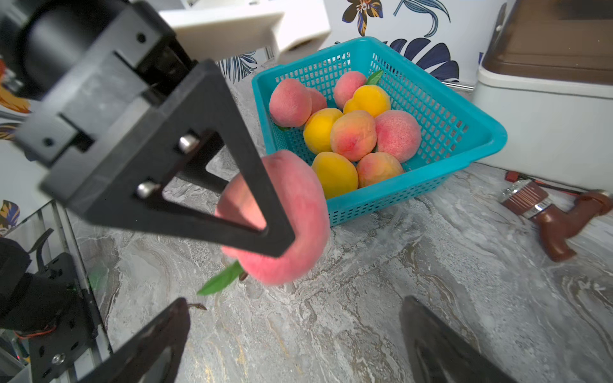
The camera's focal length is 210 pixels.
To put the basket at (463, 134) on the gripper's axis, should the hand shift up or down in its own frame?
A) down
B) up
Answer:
B)
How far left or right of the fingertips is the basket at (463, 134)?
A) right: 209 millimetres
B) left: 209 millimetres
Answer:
A)
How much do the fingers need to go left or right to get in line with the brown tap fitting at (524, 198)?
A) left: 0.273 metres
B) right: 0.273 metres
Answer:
B)
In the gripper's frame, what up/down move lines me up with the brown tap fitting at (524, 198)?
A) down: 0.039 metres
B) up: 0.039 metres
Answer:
A)
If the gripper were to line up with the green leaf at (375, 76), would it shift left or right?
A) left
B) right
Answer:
B)
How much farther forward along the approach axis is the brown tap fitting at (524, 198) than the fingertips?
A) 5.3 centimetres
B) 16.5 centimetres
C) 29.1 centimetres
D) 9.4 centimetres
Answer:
B)
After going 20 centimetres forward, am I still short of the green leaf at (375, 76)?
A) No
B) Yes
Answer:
B)
